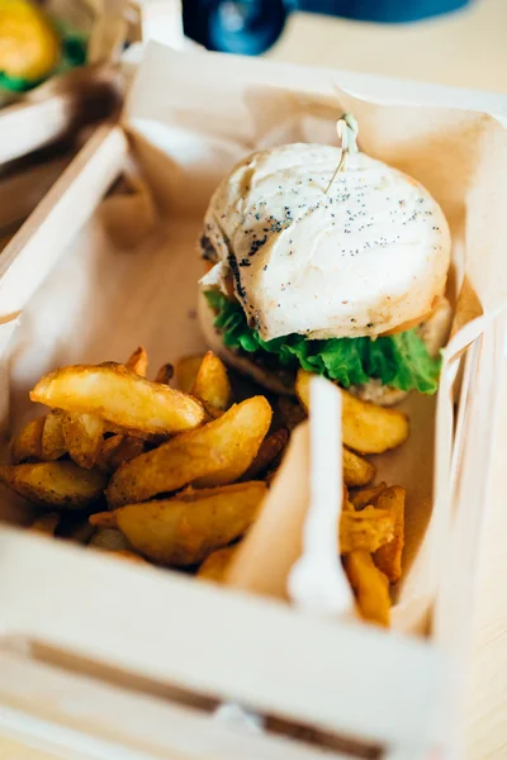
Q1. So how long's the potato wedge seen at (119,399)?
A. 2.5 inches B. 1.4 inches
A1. A. 2.5 inches

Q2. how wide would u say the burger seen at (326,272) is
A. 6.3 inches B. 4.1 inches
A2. B. 4.1 inches

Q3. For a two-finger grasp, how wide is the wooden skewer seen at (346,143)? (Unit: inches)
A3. 0.3 inches

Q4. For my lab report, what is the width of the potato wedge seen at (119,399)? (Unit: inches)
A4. 0.8 inches

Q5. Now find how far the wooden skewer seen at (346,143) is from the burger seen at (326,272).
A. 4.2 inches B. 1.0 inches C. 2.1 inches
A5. C. 2.1 inches

